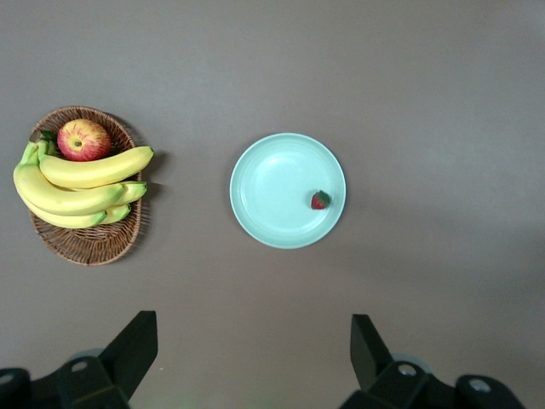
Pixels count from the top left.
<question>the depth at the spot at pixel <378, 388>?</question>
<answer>0.095m</answer>
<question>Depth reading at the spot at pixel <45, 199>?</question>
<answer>0.503m</answer>
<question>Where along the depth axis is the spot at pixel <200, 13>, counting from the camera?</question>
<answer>0.542m</answer>
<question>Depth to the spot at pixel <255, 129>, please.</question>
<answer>0.572m</answer>
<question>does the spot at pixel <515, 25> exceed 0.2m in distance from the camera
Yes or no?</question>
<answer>yes</answer>
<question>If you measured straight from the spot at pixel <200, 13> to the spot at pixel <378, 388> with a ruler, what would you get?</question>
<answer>0.604m</answer>
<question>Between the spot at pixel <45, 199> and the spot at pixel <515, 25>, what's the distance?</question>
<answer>0.791m</answer>
